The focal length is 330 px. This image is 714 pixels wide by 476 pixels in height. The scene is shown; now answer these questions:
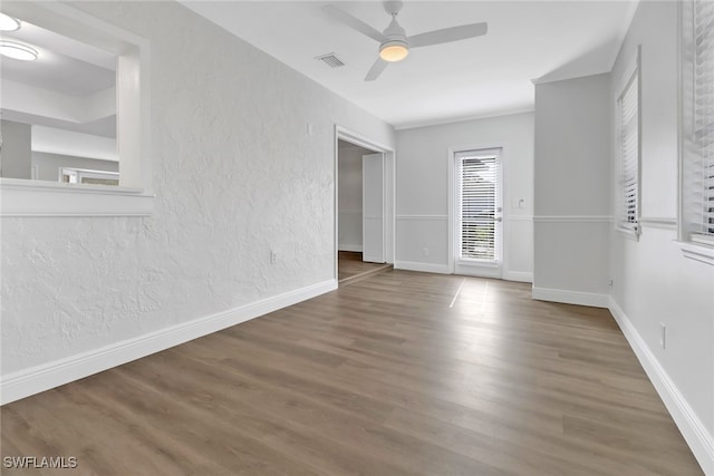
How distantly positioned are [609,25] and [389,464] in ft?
11.7

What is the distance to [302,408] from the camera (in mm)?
1614

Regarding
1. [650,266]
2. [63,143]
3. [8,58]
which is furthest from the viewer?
[63,143]

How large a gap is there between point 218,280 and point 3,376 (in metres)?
1.31

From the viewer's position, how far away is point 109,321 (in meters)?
2.08

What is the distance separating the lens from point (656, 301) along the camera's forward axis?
1.88 metres

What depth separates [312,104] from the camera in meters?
3.81

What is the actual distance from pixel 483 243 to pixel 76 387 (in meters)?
5.07

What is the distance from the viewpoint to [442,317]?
309 cm

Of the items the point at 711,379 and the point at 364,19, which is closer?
the point at 711,379

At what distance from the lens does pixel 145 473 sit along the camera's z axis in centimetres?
120

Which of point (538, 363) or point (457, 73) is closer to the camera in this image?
point (538, 363)

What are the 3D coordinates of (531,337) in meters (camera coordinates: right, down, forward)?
(1.38, 0.78, 2.57)

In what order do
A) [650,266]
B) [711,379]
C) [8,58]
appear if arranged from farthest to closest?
1. [8,58]
2. [650,266]
3. [711,379]

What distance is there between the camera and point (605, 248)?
11.4 ft

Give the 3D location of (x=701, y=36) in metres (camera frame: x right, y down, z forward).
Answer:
(1.49, -0.87, 1.41)

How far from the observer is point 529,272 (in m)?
4.84

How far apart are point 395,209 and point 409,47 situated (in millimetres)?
3540

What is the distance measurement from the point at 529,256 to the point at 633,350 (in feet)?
8.81

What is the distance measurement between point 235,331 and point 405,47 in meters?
2.61

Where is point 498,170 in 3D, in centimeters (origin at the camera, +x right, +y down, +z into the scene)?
(221, -107, 510)

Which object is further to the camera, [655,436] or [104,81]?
[104,81]

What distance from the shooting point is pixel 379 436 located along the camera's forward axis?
140 centimetres
